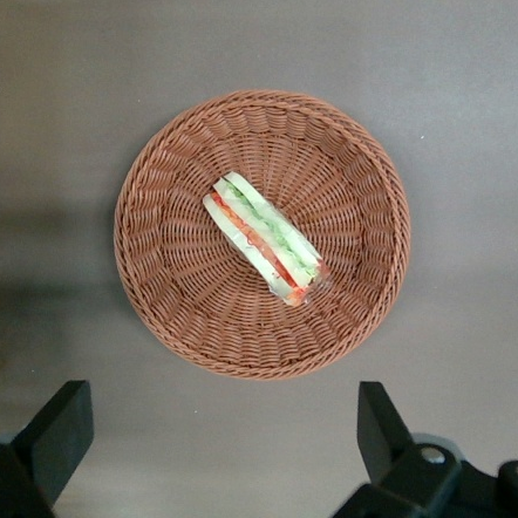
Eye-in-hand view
Q1. State whether the sandwich at pixel (264, 239) appears left or right of the gripper.
A1. Right.

Q2. What's the approach distance from the fingertips to the sandwich at pixel (264, 239)? A rough figure will do.
A2. 252 mm.

Q3. Robot self-check: advance 200 mm in gripper direction; still short of the basket at pixel (165, 306)?
A3. Yes.

Q4. How should I move, left or right, to get my gripper in line with the basket at pixel (165, 306)?
A4. Left.

Q5. How far above or below the gripper's pointing line does the sandwich at pixel (264, 239) sit in the in-hand camera? A rough figure will do.
A5. 14 mm up.

